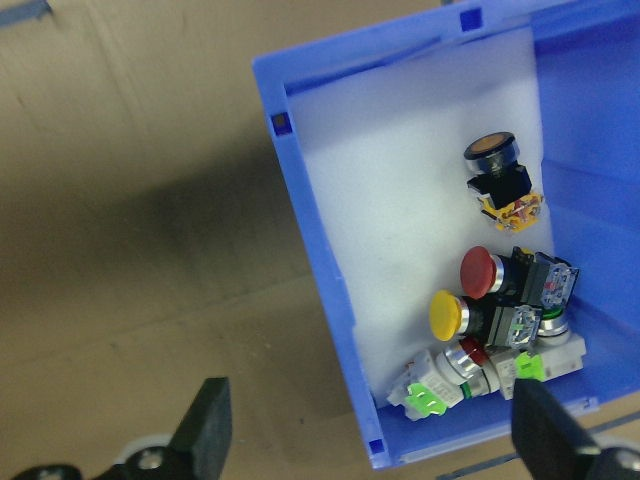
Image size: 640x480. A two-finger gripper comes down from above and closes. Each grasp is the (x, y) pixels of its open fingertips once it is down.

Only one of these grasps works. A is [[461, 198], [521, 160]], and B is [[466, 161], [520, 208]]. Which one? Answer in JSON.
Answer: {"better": "A", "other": "too_narrow"}

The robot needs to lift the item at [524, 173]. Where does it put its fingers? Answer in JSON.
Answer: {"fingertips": [[461, 206], [527, 163]]}

